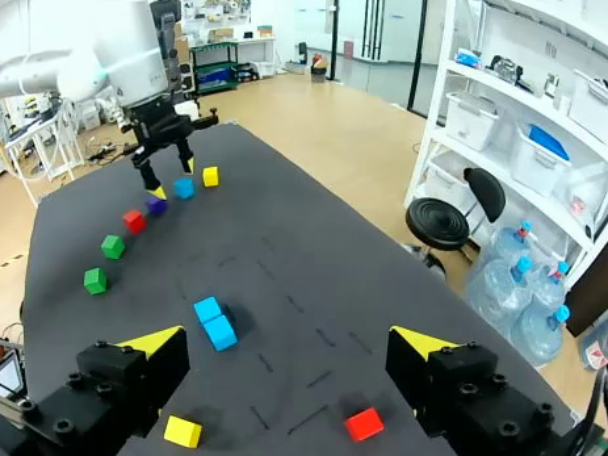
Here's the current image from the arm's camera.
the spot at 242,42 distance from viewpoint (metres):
3.41
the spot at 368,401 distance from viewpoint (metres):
0.28
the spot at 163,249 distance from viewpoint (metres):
0.45
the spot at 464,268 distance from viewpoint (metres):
1.35
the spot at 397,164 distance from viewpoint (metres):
2.11
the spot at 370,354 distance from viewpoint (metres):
0.33
